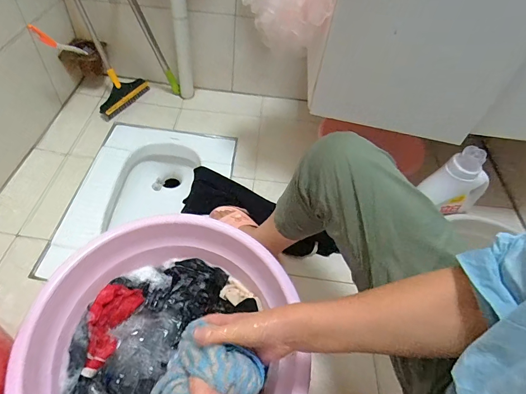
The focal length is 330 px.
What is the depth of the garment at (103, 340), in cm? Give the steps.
Edges: (135, 288), (82, 376)
Physical size ≈ 20.1 cm
Apparent size = √((135 - 82)² + (376 - 288)²) = 103 px
Depth = focal length · physical size / apparent size = 330 · 20.1 / 103 = 64.4 cm
